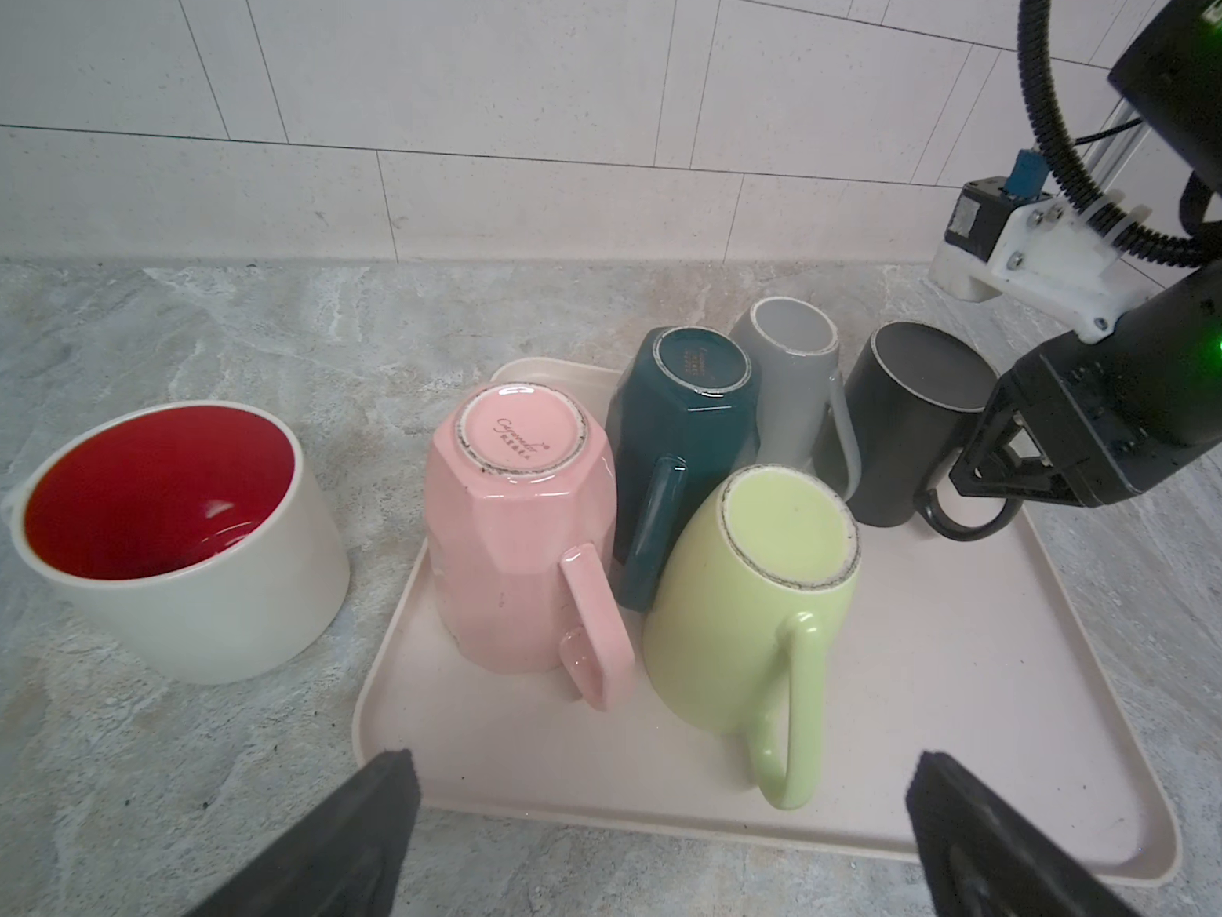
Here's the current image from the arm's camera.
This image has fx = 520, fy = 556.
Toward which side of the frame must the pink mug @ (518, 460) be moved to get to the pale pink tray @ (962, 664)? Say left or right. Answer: Right
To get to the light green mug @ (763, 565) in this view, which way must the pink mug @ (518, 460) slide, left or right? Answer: Right
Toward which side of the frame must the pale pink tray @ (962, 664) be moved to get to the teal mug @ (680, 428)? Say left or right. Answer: Left
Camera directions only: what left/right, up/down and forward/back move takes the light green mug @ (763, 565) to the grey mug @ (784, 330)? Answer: 3.1 cm to the right, 10.5 cm up, 10.2 cm forward
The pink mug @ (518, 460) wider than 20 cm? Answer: No
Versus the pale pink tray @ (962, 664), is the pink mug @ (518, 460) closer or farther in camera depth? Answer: Closer
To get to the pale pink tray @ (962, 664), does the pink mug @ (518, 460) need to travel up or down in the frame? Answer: Down
